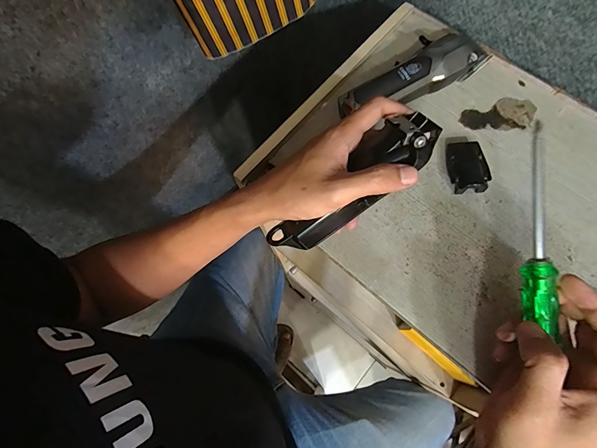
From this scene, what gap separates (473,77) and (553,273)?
24.3 centimetres

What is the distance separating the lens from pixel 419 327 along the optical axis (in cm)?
31.9

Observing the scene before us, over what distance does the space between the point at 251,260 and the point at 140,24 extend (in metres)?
0.427

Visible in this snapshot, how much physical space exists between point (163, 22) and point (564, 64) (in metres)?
0.494

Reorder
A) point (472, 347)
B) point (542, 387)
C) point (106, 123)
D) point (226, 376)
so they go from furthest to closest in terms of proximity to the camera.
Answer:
point (106, 123) > point (226, 376) > point (472, 347) > point (542, 387)

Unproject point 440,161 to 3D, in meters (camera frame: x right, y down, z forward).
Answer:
(0.150, -0.066, 0.365)

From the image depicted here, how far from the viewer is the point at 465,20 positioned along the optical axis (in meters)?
0.426

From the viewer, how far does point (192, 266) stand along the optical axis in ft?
1.210

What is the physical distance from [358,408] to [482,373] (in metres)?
0.403

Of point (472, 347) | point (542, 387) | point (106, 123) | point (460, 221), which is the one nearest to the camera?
point (542, 387)

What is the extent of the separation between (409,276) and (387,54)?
0.857 ft

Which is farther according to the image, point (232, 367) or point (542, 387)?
point (232, 367)

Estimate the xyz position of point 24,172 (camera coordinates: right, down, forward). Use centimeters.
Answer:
(-34.8, -6.5, 43.9)

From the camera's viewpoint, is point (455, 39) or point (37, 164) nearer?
point (455, 39)

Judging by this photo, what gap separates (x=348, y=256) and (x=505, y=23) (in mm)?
329

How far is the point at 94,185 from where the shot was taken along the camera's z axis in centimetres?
54.3

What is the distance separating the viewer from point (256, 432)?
0.379m

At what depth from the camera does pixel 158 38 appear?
1.551 feet

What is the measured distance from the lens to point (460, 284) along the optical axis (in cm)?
32.6

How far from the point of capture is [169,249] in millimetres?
349

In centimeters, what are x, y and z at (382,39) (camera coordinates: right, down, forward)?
(9.9, -21.8, 40.8)

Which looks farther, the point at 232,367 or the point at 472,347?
the point at 232,367

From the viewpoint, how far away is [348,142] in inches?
11.68
